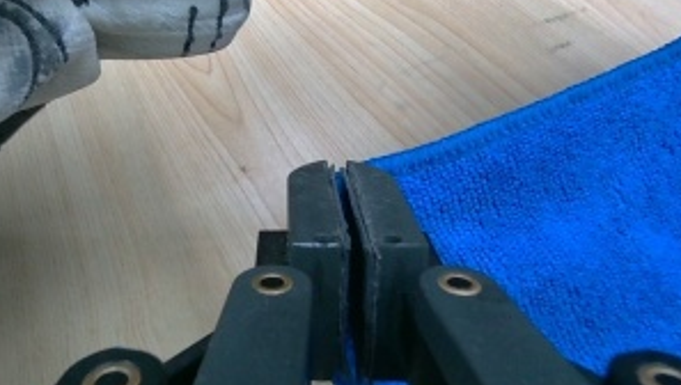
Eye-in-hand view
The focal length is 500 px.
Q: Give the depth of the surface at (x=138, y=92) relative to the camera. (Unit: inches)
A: The depth of the surface at (x=138, y=92) is 9in.
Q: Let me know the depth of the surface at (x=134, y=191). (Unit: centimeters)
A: The camera is separated from the surface at (x=134, y=191) by 20cm.
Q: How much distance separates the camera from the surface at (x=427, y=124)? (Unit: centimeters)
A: Looking through the camera, the surface at (x=427, y=124) is about 23cm away.
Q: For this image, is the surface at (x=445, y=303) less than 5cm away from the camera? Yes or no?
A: No.
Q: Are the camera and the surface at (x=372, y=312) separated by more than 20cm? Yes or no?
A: No.
